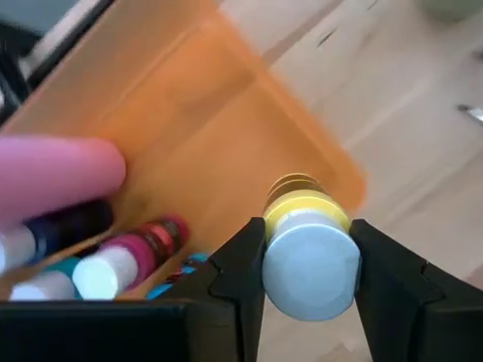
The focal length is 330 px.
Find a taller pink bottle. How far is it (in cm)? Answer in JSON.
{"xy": [24, 176], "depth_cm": 17.4}
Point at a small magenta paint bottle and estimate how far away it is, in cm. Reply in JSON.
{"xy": [133, 252], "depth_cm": 19.6}
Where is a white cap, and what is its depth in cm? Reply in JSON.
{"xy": [105, 275], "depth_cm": 17.5}
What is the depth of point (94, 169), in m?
0.23
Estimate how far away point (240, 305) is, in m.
0.07
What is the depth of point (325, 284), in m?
0.09
